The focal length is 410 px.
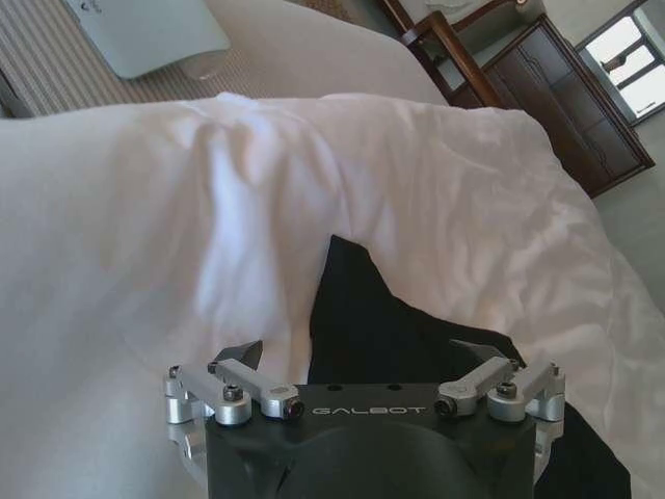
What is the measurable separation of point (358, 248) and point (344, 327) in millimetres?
57

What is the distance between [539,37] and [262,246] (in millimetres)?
2988

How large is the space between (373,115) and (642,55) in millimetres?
3229

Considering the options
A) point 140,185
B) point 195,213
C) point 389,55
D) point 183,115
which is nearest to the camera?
point 140,185

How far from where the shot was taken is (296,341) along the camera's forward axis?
24.1 centimetres

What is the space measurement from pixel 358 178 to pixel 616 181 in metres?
2.857

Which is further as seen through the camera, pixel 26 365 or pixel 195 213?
pixel 195 213

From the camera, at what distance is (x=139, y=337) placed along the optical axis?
0.562 feet

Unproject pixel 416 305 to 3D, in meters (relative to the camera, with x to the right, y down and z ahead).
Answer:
(0.066, 0.041, 0.335)

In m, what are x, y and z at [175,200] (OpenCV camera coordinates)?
(-0.073, -0.025, 0.188)

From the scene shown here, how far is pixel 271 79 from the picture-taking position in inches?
27.33

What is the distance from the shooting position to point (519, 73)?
8.659ft

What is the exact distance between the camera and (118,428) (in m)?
0.156

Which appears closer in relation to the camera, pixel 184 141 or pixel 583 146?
pixel 184 141

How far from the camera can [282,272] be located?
9.12 inches

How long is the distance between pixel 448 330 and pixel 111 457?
26.1 centimetres

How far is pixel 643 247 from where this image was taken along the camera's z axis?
294.3cm

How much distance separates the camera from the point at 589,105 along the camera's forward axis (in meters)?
2.493

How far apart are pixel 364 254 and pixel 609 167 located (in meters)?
2.853

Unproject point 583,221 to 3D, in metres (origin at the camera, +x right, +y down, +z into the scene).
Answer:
(0.606, -0.081, 0.992)

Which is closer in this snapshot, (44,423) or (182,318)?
(44,423)

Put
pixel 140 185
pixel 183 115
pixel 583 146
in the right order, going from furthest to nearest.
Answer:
pixel 583 146
pixel 183 115
pixel 140 185

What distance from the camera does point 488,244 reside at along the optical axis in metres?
0.510
